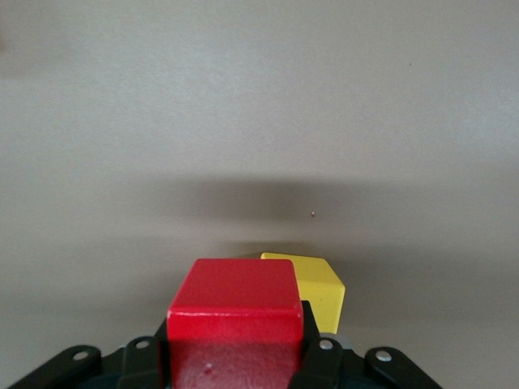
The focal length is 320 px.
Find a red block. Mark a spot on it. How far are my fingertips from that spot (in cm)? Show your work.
Where the fingertips would meet: at (242, 316), depth ≈ 16.4 cm
Red block: at (235, 314), depth ≈ 11.7 cm
Forward = object depth - fingertip depth = 11.7 - 16.4 = -4.7 cm
Right of the fingertips ≈ 0.0 cm
Down from the fingertips ≈ -1.9 cm
Distance = sqrt(forward^2 + right^2 + down^2) = sqrt((-4.7)^2 + 0.0^2 + (-1.9)^2) = 5.1 cm
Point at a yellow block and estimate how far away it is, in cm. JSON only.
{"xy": [319, 285], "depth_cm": 18.3}
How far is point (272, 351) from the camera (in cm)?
11.9
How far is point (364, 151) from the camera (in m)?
0.225
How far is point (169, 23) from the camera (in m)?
0.200
